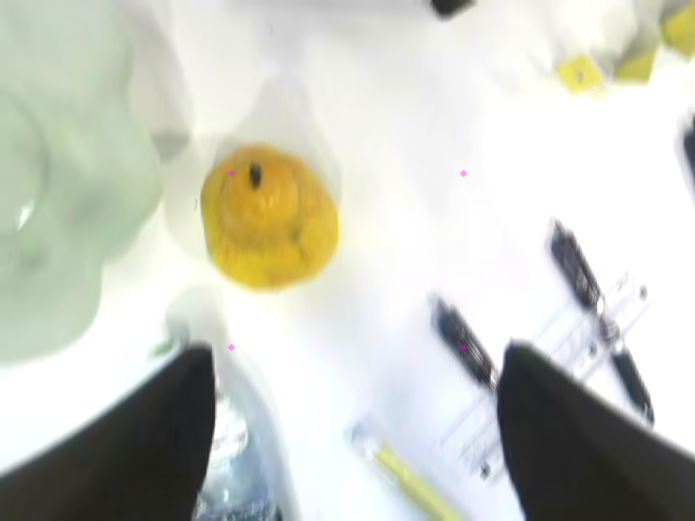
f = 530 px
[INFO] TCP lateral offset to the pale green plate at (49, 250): 6.3 in to the left.
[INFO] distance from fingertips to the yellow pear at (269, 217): 4.7 in.
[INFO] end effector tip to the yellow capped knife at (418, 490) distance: 9.0 in.
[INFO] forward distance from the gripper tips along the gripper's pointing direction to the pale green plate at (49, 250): 6.3 in.
